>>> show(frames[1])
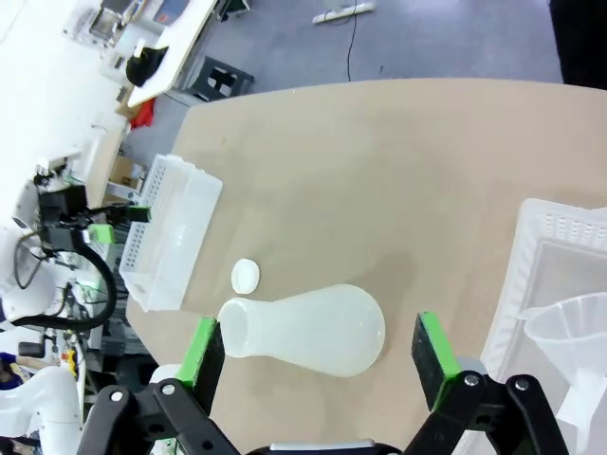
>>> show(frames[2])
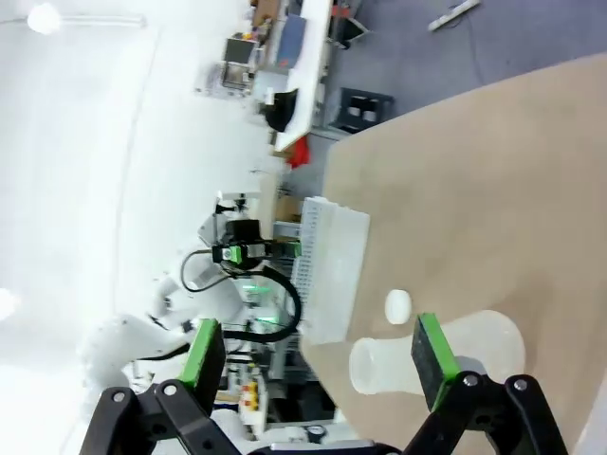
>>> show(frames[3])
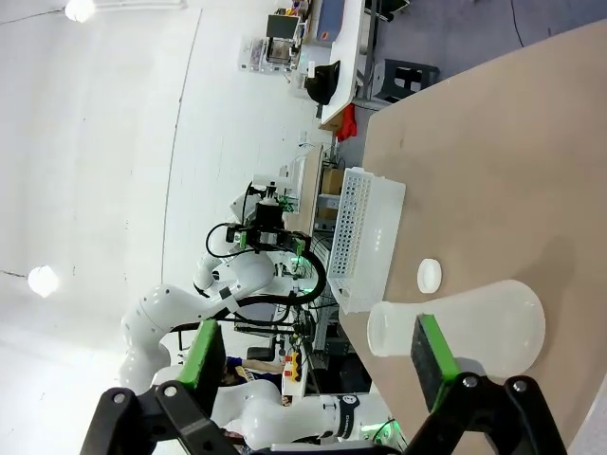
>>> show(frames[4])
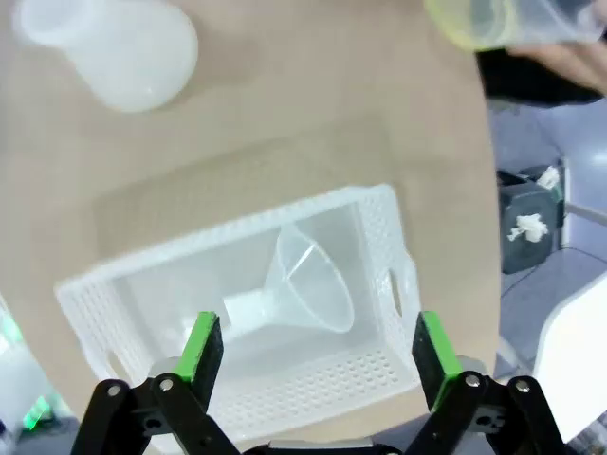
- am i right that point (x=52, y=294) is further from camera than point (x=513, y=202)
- no
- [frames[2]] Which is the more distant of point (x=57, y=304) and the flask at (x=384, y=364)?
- point (x=57, y=304)
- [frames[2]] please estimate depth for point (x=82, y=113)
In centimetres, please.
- 335cm
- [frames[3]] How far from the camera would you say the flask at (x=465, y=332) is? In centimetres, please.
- 27cm
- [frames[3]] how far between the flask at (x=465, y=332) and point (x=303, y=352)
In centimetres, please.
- 189cm
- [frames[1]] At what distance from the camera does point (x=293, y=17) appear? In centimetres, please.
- 214cm
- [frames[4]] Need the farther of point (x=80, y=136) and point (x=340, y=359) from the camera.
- point (x=340, y=359)
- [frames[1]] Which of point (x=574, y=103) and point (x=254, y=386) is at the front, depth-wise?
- point (x=574, y=103)
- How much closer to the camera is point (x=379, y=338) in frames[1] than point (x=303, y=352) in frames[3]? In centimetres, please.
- 169cm
